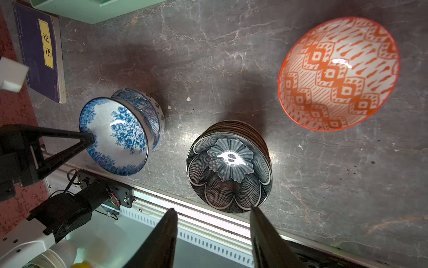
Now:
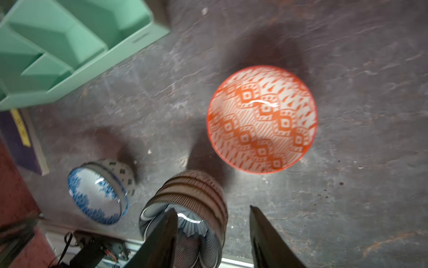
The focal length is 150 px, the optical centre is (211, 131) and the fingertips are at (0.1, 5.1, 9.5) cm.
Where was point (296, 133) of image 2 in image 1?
[359, 99]
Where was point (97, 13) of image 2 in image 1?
out of view
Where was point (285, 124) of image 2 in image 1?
[346, 92]
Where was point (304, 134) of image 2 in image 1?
[372, 99]
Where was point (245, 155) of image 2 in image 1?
[300, 114]
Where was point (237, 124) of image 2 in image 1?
[295, 84]
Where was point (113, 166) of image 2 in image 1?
[146, 103]
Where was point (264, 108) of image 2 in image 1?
[328, 73]
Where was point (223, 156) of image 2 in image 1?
[283, 107]
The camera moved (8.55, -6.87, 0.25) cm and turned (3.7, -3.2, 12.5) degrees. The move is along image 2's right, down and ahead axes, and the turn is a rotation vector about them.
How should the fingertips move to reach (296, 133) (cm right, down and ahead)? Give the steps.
Same point in image 1: (359, 99)
Lens distortion: small
Corrected for the turn = (359, 99) rotated by (-3.7, 3.2, -12.5) degrees = (363, 74)
Shift in x = 363 − 296 = 67 px
Pixels from centre = 363 − 211 = 152 px
Depth = (focal length × move right − pixels from centre × move ahead) / shift = (150 × 8.55 − 152 × 0.25) / 67 = (1282.5 − 38) / 67 = 1244.5 / 67 = 18.6 cm
Right of the camera = (x − centre x) × depth / focal length = (296 − 211) × 18.6 / 150 = 10.5 cm
Down from the camera = (y − centre y) × depth / focal length = (133 − 131) × 18.6 / 150 = 0.2 cm
Offset = (right, down, depth) − fingertips = (10.5, 0.2, 18.6) − (0.1, 5.1, 9.5) = (10.4, -4.9, 9.1) cm
Between the fingers? no
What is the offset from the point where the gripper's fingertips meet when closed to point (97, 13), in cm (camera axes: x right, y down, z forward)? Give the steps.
Same point in image 1: out of view, so can't triangulate
Depth ≈ 20.0 cm
Right of the camera ≈ -15.3 cm
Down from the camera ≈ -14.6 cm
Offset = (right, down, depth) − fingertips = (-15.3, -14.6, 20.0) − (0.1, 5.1, 9.5) = (-15.4, -19.7, 10.5) cm
Between the fingers? no
